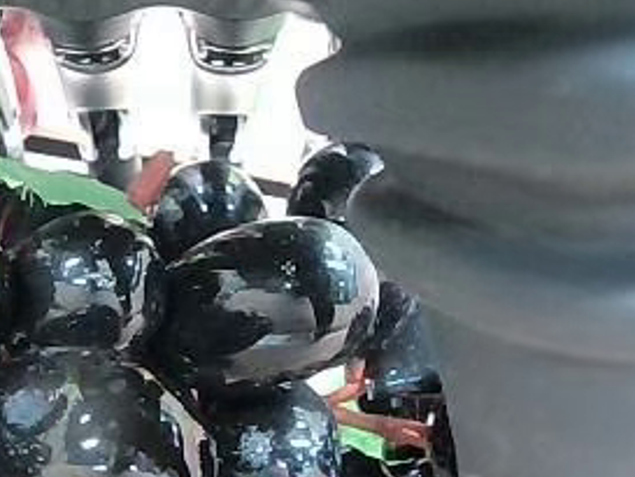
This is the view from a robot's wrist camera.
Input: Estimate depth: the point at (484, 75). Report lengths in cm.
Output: Around 5.6 cm
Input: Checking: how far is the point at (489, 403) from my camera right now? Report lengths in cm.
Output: Around 6.8 cm
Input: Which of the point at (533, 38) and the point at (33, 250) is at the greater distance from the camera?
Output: The point at (33, 250)
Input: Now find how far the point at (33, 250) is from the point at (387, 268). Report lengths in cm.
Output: Around 5.4 cm
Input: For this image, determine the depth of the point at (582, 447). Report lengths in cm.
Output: Around 6.4 cm
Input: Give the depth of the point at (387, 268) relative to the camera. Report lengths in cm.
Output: Around 6.8 cm
